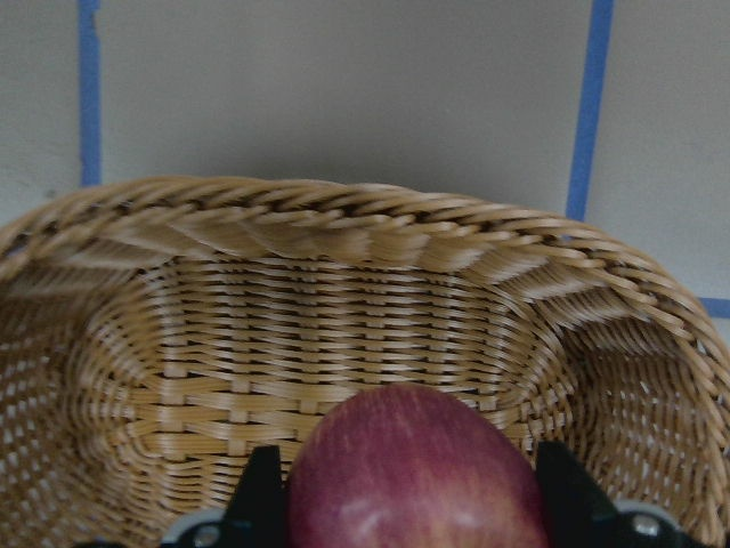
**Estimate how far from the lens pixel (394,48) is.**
244 mm

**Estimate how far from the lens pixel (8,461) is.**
239 mm

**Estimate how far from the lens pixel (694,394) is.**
207 mm

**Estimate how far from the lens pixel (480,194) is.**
257 mm

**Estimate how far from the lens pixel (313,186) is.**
184 mm

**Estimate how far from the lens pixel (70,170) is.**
254 mm

